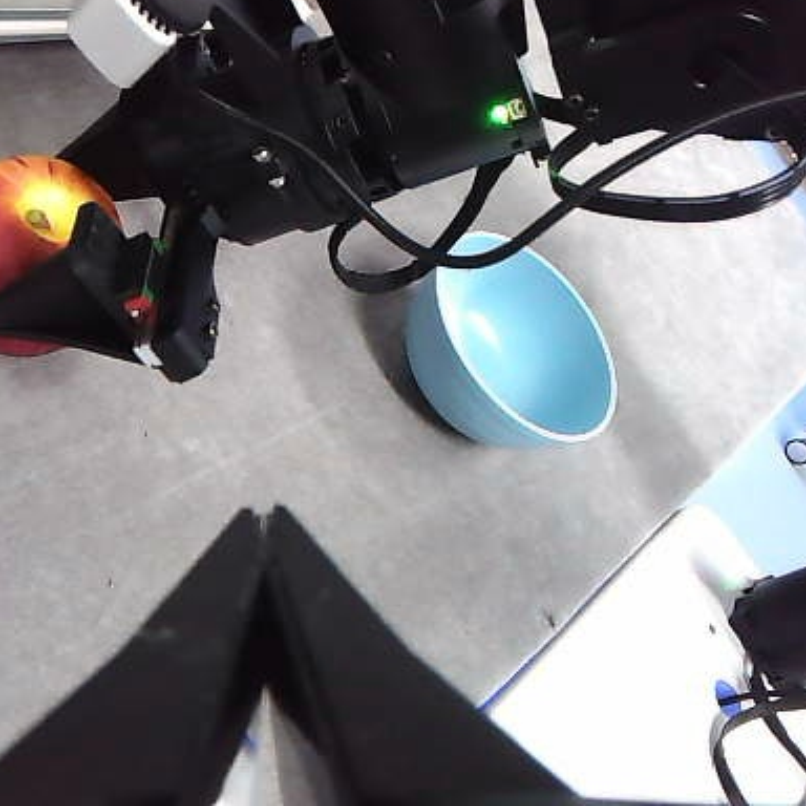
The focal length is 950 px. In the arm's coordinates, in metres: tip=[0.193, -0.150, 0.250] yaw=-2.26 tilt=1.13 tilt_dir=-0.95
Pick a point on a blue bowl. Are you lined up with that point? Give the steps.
Blue bowl: pixel (513, 347)
Going straight down, the gripper lands: left of the image
Offset right in the image ≈ 0.274 m
Offset up in the image ≈ 0.274 m
Image right, in the arm's axes = (cos(yaw), sin(yaw)) = (cos(-2.26), sin(-2.26)) = (-0.636, -0.772)
Image up, in the arm's axes = (-sin(yaw), cos(yaw)) = (0.772, -0.636)
Move = offset right × image right + offset up × image up = 0.274 × (-0.636, -0.772) + 0.274 × (0.772, -0.636) = (0.037, -0.386) m
Goal = tip + move = (0.193, -0.150) + (0.037, -0.386) = (0.230, -0.536) m
Distance to move = √(0.037² + (-0.386)²) = 0.388 m
Lined up (within 0.02 m)? 0.388 ≥ 0.02, so no
